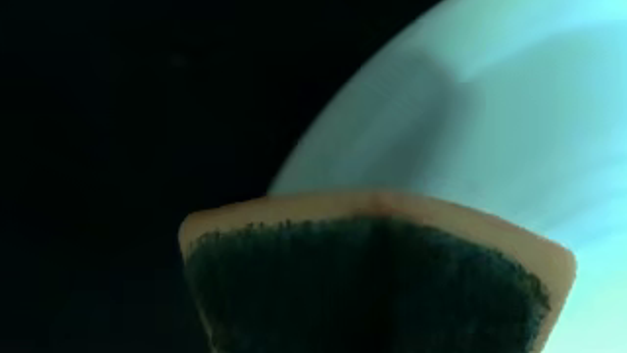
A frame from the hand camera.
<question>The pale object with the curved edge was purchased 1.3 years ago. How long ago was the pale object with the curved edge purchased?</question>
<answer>It was purchased 1.3 years ago.</answer>
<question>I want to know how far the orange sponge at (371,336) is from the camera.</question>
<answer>Its depth is about 0.073 metres.</answer>
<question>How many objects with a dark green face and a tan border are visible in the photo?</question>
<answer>There is one such object visible.</answer>
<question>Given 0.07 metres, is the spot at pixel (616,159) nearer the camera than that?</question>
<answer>No</answer>
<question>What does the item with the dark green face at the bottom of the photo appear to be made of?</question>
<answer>Sponge foam with a scouring pad</answer>
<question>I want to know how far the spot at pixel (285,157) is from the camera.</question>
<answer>Roughly 0.127 metres from the viewpoint.</answer>
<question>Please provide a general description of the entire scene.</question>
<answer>A sponge-like object with a dark green face and a tan border occupies the bottom of the view. Behind it, on the right, is a pale, bluish-white object with a smooth curved edge, possibly a plate or bowl. The left side of the photo is almost entirely black.</answer>
